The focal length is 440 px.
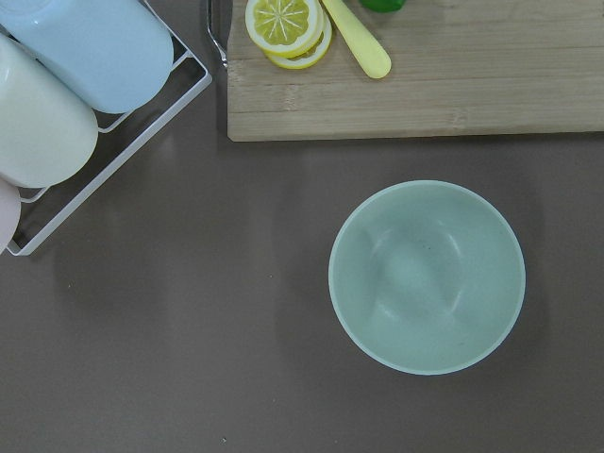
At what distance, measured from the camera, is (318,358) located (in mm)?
367

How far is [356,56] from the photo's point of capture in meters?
0.356

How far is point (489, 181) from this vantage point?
36.3 centimetres

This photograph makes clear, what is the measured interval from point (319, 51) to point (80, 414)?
1.209 ft

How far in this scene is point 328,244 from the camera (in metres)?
0.371

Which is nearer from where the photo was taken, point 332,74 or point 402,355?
point 402,355

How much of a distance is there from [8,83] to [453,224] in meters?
0.307

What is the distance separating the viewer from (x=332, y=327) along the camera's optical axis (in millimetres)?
368

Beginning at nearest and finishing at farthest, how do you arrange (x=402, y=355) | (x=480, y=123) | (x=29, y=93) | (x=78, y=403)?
(x=29, y=93)
(x=402, y=355)
(x=480, y=123)
(x=78, y=403)

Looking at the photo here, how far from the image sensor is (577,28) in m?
0.352

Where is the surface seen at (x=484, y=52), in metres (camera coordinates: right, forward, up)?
(0.148, 0.356, 0.144)

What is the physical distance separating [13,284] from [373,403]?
33.0cm

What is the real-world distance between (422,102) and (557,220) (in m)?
0.146

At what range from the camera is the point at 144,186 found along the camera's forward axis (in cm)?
38.4

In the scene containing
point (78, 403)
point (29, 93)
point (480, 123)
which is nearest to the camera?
point (29, 93)

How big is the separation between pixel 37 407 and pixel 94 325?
0.291 ft

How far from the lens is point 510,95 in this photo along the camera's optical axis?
0.353 m

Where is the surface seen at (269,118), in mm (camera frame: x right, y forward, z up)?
(-27, 364, 92)

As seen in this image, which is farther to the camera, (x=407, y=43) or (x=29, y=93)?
(x=407, y=43)

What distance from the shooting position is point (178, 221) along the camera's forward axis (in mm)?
380

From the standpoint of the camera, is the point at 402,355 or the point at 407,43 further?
the point at 407,43

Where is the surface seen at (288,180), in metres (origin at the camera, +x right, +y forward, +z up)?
(-0.012, 0.375, 0.041)

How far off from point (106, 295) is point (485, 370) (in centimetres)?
32.6
